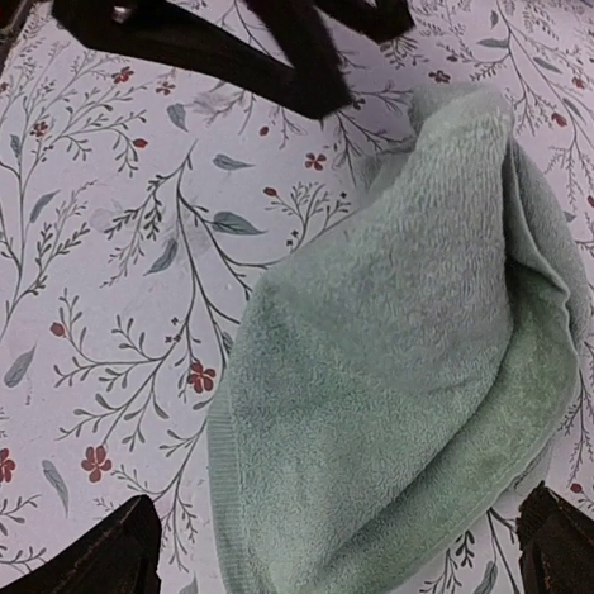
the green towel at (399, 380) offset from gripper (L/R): Right by 1 in
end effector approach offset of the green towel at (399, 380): 4 in
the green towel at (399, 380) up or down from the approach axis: Down
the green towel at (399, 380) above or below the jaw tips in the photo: Above
